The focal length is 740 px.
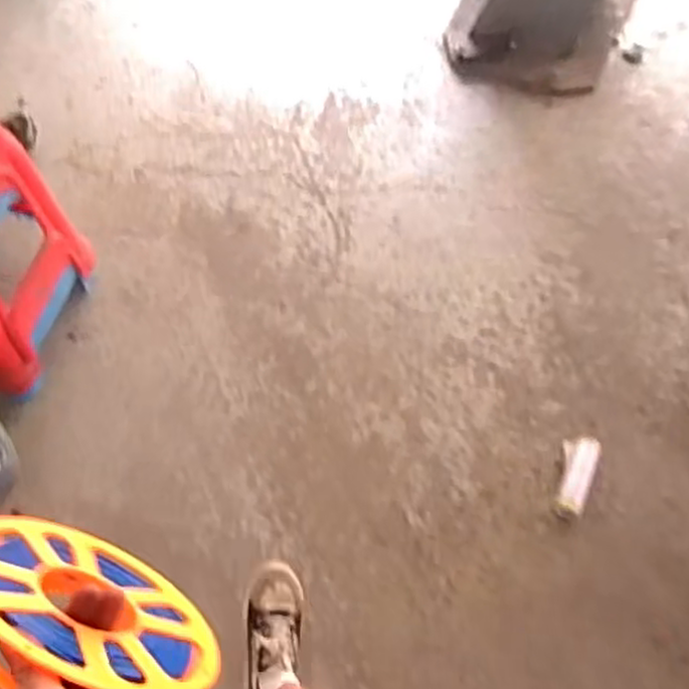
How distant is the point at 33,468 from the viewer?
150.5cm

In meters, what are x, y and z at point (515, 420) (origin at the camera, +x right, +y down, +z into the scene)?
(0.355, 0.181, 1.736)

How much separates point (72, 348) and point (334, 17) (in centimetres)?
129.5

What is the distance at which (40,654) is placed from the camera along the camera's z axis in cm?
33.9

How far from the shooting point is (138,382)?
1639 mm

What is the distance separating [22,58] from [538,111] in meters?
1.414

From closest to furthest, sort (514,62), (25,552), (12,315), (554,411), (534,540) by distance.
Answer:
1. (25,552)
2. (12,315)
3. (534,540)
4. (554,411)
5. (514,62)

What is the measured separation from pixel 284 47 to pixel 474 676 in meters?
1.735

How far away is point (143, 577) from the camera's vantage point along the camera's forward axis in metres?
0.493

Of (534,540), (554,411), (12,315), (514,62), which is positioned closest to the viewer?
(12,315)

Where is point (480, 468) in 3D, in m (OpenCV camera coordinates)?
(0.272, 0.275, 1.659)

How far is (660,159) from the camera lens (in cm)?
215.7

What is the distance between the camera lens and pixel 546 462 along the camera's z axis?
5.535 feet

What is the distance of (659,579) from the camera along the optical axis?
1633mm

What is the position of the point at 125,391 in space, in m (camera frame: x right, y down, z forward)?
(-0.505, 0.110, 1.626)

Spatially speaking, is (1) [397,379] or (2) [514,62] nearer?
(1) [397,379]

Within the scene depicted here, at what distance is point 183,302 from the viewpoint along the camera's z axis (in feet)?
5.736

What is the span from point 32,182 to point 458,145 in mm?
1145

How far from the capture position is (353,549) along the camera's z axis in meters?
1.517

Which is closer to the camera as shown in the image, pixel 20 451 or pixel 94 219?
pixel 20 451

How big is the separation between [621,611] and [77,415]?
120.0cm

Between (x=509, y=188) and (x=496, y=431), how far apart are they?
66.3 cm

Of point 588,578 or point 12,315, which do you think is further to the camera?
point 588,578
